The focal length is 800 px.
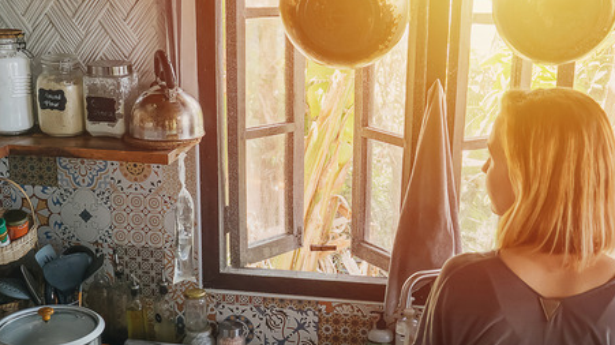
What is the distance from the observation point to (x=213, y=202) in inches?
90.9

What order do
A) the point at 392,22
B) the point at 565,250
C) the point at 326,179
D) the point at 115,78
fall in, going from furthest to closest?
the point at 326,179 > the point at 115,78 > the point at 392,22 > the point at 565,250

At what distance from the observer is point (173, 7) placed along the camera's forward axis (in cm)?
217

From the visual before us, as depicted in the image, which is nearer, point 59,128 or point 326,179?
point 59,128

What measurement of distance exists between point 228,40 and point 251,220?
56 cm

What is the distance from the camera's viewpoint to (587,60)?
223cm

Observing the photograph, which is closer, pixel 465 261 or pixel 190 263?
pixel 465 261

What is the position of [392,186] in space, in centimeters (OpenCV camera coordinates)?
(26, 4, 247)

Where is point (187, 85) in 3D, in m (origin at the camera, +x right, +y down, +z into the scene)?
(-0.33, -0.24, 2.24)

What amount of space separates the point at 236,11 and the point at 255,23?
0.34 feet

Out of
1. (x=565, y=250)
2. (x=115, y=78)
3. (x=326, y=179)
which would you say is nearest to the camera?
(x=565, y=250)

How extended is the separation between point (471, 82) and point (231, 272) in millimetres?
879

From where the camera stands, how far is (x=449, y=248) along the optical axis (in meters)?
2.00

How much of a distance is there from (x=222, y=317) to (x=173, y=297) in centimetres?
15

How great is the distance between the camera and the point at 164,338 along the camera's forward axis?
7.76ft

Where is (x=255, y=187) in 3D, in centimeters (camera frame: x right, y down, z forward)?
(-15, 5, 242)

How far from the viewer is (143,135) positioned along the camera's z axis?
203 cm

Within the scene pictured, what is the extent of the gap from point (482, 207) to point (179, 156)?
3.32 feet

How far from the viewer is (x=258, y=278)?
91.9 inches

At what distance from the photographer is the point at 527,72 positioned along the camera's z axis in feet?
6.94

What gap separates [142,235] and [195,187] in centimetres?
21

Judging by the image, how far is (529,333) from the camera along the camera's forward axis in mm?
1327

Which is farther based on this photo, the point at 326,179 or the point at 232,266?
the point at 326,179
